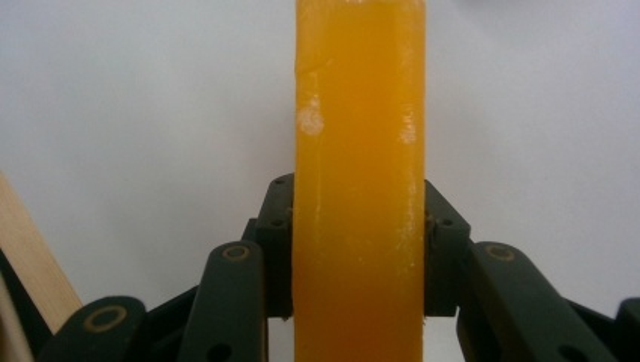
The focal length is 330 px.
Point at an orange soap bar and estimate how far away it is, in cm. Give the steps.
Position in the image: (358, 196)
Opposite edges: (295, 180), (423, 181)
Size in pixels = √((423 − 295)² + (181 − 180)²) = 128 px
Physical size ≈ 3.0 cm
Depth = focal length × physical size / size in pixels = 330 × 3.0 / 128 = 7.7 cm
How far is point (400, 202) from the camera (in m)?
0.07
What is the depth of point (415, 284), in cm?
7.5
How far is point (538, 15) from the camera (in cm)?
18.0
